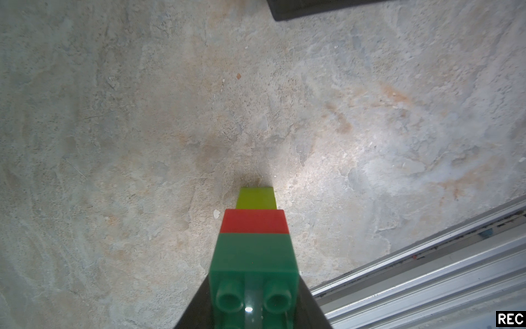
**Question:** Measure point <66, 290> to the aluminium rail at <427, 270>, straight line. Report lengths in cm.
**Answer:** 40.1

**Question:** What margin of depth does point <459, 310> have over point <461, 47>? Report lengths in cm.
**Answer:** 6.9

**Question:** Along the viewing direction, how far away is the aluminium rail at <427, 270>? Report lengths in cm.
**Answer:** 19.0

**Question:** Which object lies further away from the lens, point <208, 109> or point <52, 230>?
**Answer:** point <52, 230>

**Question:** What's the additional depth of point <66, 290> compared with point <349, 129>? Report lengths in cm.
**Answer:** 6.4

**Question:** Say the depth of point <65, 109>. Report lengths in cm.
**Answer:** 14.9

